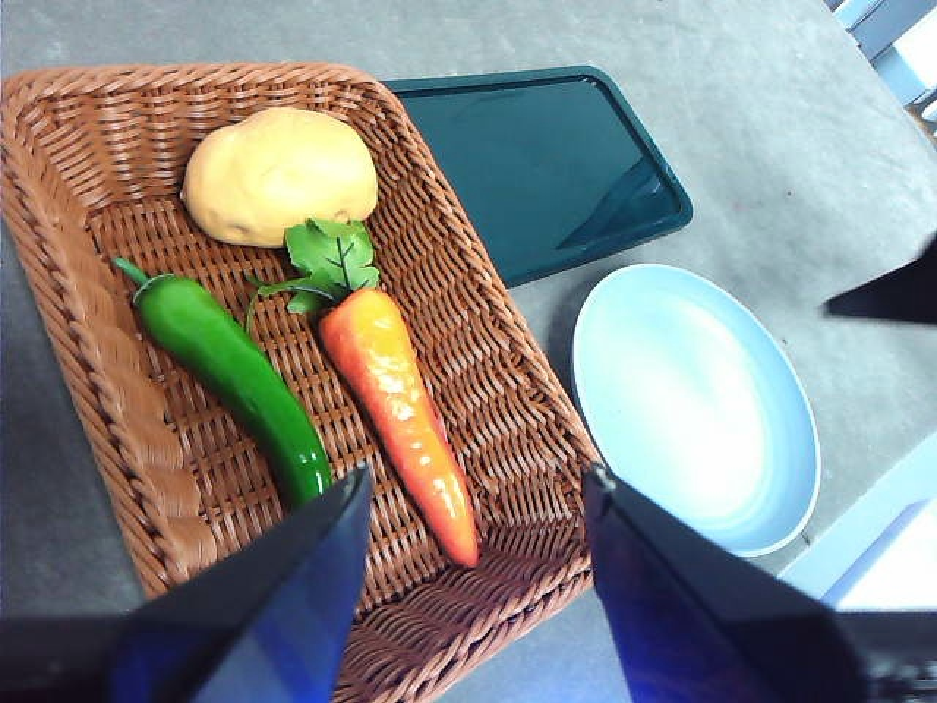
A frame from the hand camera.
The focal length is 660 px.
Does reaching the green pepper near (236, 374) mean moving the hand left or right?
left
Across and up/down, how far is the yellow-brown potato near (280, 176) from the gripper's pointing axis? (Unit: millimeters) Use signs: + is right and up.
-90, 41
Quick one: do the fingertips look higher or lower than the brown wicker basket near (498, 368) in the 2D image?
lower
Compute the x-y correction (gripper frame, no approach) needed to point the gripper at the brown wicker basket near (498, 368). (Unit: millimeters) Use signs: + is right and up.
10, -53
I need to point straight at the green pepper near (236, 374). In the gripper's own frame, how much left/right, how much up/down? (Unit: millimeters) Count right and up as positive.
-103, -36
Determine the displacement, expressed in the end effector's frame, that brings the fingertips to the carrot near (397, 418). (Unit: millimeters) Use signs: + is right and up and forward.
-38, -64, 162
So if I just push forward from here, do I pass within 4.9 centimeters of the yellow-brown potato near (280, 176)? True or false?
false
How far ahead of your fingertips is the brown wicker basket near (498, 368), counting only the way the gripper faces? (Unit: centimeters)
19.7
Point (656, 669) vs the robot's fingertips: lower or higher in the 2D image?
lower
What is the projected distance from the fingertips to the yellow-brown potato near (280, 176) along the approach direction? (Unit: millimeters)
197
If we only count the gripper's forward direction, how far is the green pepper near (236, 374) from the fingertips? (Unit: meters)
0.146
